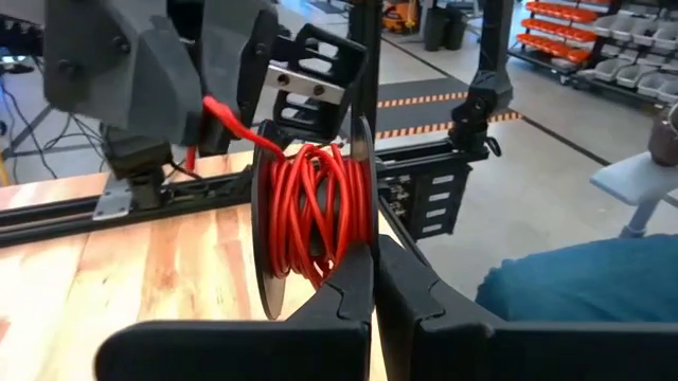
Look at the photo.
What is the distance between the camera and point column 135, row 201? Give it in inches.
22.4 in.
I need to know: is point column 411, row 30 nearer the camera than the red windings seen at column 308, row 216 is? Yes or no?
No.
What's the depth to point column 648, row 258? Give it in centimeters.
60.4 cm.
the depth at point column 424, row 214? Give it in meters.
0.740 m.
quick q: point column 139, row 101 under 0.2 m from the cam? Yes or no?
Yes.
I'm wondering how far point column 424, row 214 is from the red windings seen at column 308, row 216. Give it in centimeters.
65.8 cm.
